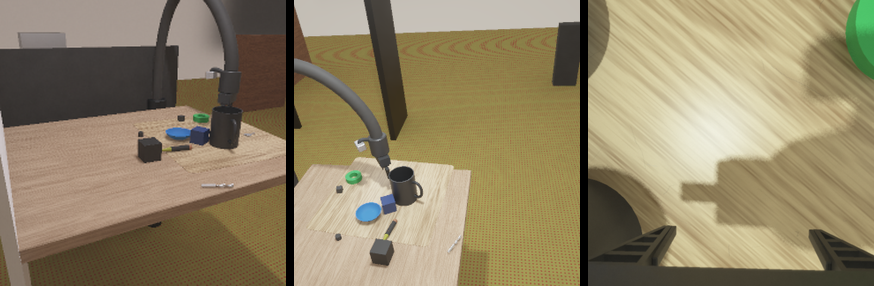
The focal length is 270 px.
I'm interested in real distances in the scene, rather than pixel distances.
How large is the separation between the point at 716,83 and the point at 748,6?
0.048 meters

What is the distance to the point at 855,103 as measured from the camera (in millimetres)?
158

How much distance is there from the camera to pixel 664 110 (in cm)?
17.5

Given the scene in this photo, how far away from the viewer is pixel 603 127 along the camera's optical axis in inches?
7.17

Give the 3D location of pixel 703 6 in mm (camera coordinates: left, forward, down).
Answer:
(16, 164, -81)

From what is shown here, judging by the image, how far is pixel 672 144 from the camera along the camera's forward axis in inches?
6.97

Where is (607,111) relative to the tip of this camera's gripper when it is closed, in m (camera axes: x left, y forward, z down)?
(0.085, 0.044, -0.064)

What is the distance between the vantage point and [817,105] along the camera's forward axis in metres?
0.162

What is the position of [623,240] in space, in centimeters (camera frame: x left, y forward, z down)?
(6.3, 16.5, 5.8)

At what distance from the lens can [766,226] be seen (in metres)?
0.175

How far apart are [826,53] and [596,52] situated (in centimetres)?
14.1

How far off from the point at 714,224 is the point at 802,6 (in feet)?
0.473

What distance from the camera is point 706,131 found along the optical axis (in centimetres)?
17.3

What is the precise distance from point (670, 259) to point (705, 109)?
0.103 metres

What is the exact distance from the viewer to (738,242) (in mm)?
179

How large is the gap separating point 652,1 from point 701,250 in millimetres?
160

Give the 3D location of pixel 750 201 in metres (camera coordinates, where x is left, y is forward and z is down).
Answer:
(-0.013, 0.174, 0.037)

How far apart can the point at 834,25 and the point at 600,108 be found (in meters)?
0.153

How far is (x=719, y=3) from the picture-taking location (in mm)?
163
